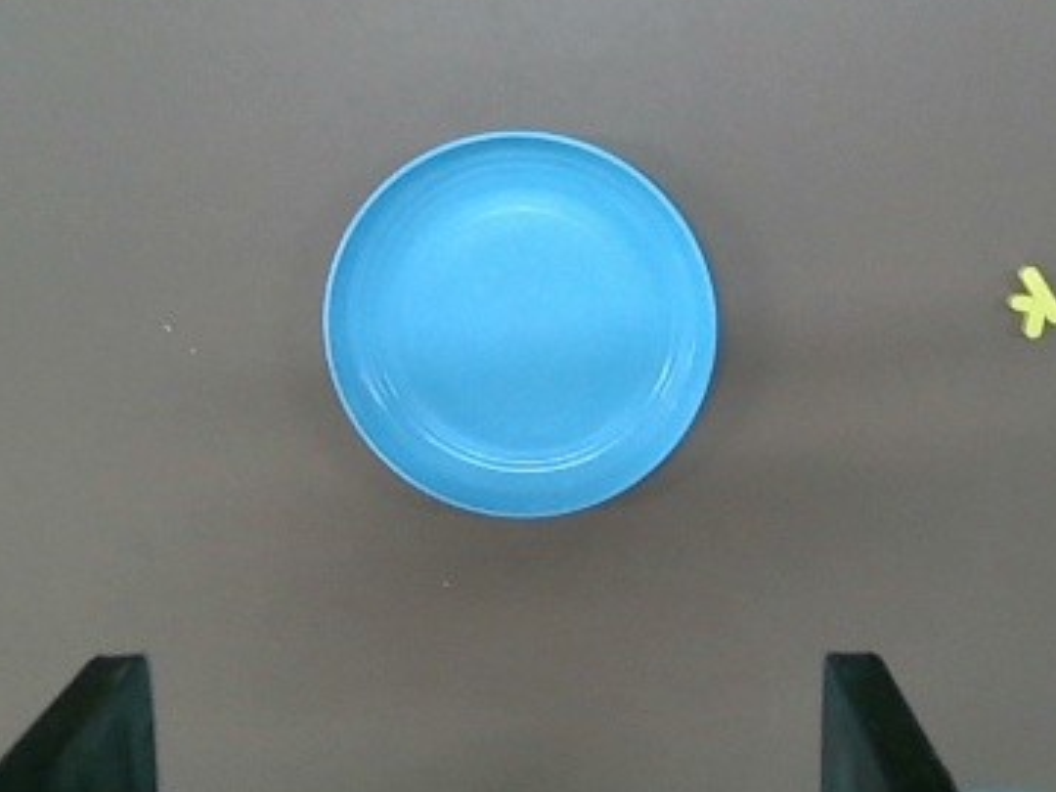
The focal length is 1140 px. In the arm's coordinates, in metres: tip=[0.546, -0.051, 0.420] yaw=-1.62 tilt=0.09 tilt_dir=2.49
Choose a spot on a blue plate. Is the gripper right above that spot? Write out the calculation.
Blue plate: at (517, 288)
Spot straight below the gripper: (587, 236)
Offset right in the picture ~ -0.037 m
Offset up in the picture ~ -0.028 m
Picture right, in the arm's axes = (cos(yaw), sin(yaw)) = (cos(-1.62), sin(-1.62)) = (-0.049, -0.999)
Picture up, in the arm's axes = (-sin(yaw), cos(yaw)) = (0.999, -0.049)
Move = offset right * picture right + offset up * picture up = -0.037 * (-0.049, -0.999) + (-0.028) * (0.999, -0.049) = (-0.026, 0.038) m
Goal = tip + move = (0.546, -0.051) + (-0.026, 0.038) = (0.520, -0.013) m
Distance to move = sqrt((-0.026)**2 + 0.038**2) = 0.046 m
Lined up (within 0.02 m)? 0.046 >= 0.02, so no
